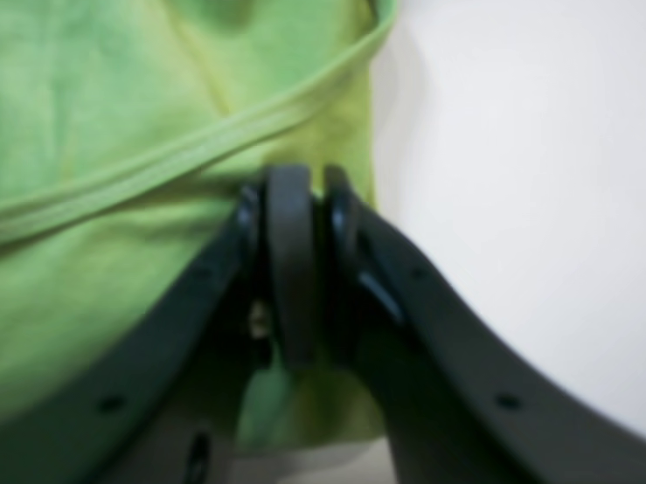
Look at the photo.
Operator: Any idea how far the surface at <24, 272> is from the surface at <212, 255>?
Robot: 6.5 cm
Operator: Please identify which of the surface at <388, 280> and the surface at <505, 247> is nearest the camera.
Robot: The surface at <388, 280>
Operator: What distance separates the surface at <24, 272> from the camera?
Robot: 12.1 cm
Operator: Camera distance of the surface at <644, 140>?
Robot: 17.5 cm
